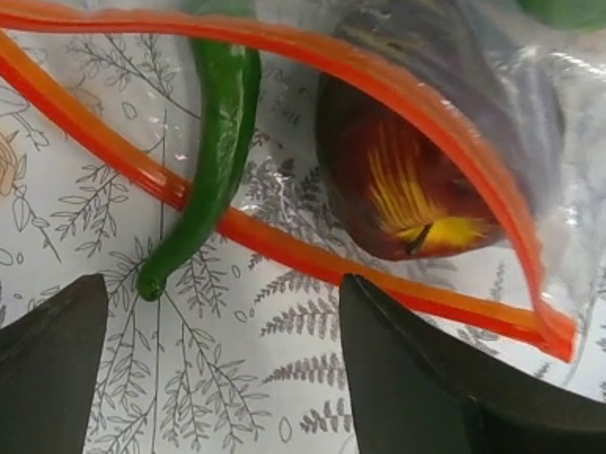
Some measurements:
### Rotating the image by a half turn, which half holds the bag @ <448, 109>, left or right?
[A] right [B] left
B

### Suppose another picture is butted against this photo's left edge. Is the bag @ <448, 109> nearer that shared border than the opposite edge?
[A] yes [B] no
B

